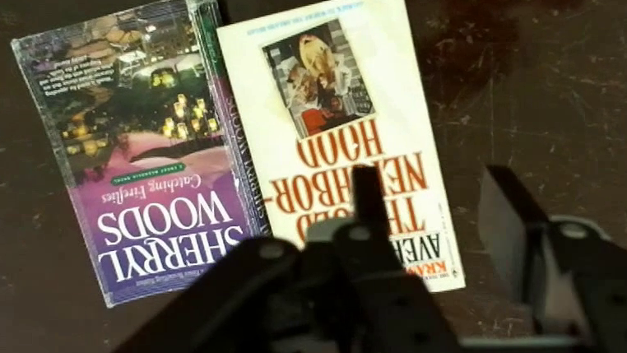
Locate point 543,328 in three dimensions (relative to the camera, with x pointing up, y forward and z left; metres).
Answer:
(-0.032, 0.128, -0.048)

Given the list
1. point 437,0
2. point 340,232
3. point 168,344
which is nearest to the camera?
point 168,344

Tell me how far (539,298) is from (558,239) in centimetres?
1.5

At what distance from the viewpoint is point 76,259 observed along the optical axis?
0.440m

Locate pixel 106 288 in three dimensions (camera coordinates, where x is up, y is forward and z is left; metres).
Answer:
(-0.078, 0.436, 0.146)

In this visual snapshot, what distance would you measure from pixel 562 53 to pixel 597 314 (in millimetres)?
255

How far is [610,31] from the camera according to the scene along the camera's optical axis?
1.008 ft

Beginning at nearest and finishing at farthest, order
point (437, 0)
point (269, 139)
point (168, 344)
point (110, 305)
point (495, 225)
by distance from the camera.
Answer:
point (168, 344) → point (495, 225) → point (437, 0) → point (269, 139) → point (110, 305)

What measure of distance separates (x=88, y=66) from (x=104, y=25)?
0.029 meters

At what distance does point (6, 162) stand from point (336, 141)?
24.0 cm

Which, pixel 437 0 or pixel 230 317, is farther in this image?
pixel 437 0

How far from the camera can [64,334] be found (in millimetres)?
465

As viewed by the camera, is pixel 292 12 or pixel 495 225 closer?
pixel 495 225

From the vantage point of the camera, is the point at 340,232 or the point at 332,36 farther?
the point at 332,36

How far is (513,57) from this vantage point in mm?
323

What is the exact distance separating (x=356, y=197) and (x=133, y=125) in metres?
0.273

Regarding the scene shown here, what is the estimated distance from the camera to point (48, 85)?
0.396 metres

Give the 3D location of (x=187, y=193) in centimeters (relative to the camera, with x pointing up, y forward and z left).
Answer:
(-1.1, 39.6, 8.2)

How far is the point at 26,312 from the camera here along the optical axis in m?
0.468

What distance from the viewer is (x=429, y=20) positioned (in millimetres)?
327

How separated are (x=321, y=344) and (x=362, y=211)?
0.032 m

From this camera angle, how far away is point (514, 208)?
0.143 metres

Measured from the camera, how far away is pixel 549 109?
32.7 centimetres
